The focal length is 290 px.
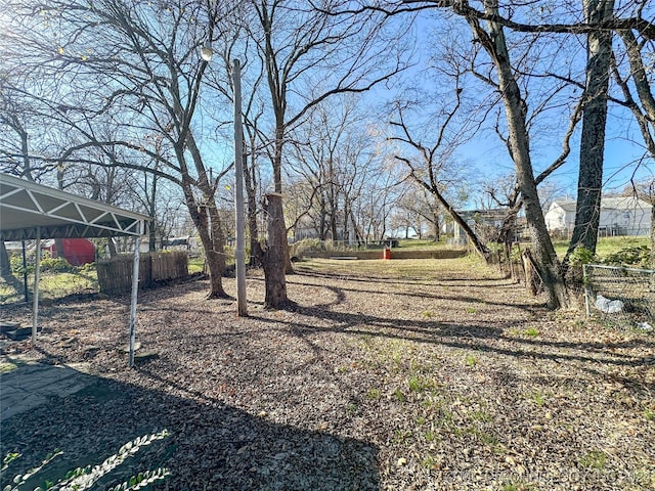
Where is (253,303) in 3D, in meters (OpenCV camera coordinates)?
(-1.89, 1.47, 7.35)

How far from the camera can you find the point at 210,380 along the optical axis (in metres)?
3.60

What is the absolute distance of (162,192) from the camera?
21.5 metres

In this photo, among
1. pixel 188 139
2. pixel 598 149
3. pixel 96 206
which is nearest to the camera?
pixel 96 206

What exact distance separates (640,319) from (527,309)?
1.76 m

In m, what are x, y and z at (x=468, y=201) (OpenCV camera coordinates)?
(11.53, -3.65, 23.67)

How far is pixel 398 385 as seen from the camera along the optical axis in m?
3.31

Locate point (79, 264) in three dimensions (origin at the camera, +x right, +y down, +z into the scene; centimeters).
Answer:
(-1511, 115, 1758)

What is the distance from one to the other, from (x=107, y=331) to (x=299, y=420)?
4.93m

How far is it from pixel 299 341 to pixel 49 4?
8.01 metres

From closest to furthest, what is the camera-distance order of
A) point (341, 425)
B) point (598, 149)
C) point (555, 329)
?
point (341, 425), point (555, 329), point (598, 149)

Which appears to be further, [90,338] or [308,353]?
[90,338]

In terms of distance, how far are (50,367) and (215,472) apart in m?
3.65

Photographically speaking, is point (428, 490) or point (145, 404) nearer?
point (428, 490)

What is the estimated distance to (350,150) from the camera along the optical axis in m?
23.5

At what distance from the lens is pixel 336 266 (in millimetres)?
15961

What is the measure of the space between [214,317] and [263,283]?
4.02 meters

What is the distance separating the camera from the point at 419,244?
30672 millimetres

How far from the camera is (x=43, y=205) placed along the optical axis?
3955mm

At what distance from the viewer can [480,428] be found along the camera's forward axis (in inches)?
101

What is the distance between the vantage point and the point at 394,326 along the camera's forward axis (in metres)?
5.37

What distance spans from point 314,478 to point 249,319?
424cm

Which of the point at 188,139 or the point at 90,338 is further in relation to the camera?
the point at 188,139
